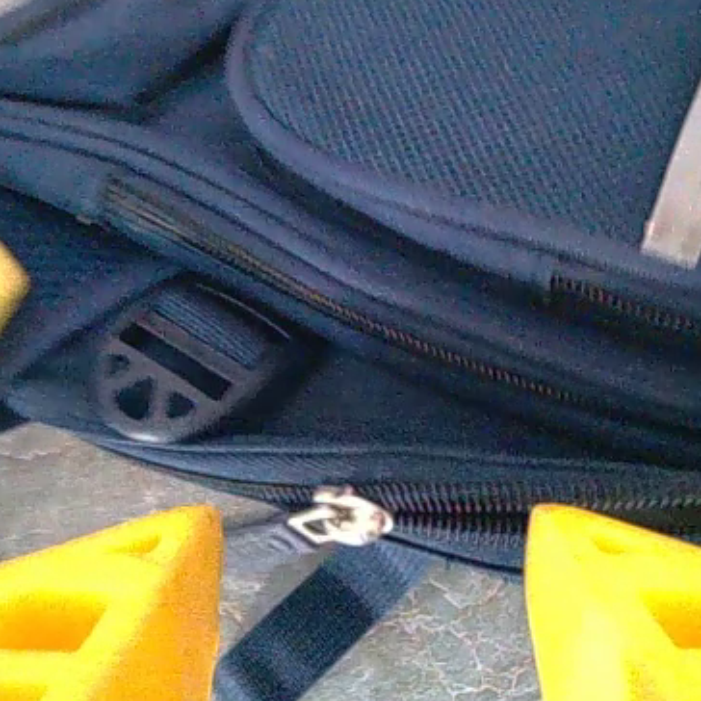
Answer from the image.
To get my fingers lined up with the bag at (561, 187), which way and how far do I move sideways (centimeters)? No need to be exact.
3 centimeters right
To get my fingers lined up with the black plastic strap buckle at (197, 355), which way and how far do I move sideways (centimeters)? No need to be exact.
4 centimeters left
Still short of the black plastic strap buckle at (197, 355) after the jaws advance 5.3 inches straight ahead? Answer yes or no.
no
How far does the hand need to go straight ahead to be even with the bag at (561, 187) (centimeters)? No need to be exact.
6 centimeters
